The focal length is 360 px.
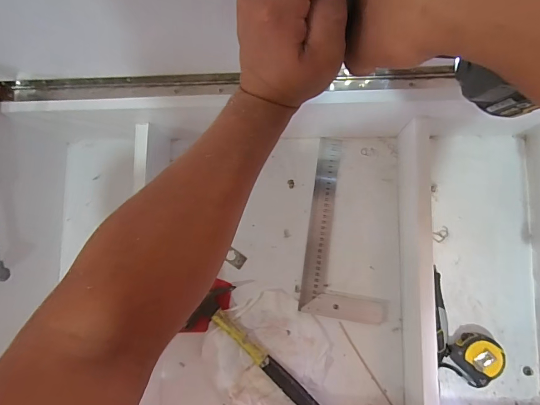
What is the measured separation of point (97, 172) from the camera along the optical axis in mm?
652

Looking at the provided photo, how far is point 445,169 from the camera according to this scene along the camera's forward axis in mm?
596

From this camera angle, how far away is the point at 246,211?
0.641 metres

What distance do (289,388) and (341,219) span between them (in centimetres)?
29.1

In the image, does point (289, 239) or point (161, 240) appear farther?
point (289, 239)

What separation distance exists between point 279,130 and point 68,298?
190mm

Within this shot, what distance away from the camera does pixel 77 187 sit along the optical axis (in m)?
0.646

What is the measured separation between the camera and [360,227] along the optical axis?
0.617 meters

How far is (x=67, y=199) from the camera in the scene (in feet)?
2.142

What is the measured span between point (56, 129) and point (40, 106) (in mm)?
124

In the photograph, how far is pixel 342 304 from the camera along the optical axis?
1.943 ft

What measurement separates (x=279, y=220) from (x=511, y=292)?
39.6 cm

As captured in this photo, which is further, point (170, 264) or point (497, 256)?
point (497, 256)

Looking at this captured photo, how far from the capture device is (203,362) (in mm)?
612

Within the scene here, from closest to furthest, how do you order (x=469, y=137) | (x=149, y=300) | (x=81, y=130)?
1. (x=149, y=300)
2. (x=469, y=137)
3. (x=81, y=130)

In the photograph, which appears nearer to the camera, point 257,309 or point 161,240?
point 161,240

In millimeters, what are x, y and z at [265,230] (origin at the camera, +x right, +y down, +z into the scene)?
(-7, 51, 634)

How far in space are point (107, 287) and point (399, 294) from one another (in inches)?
19.86

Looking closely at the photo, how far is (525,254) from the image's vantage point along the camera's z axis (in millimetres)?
587

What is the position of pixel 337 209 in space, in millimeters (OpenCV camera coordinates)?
(116, 12, 615)

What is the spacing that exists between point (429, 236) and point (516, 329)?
249 mm

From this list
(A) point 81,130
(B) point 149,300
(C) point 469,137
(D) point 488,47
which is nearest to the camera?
(D) point 488,47

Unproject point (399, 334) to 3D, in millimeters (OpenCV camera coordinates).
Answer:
(213, 218, 591)
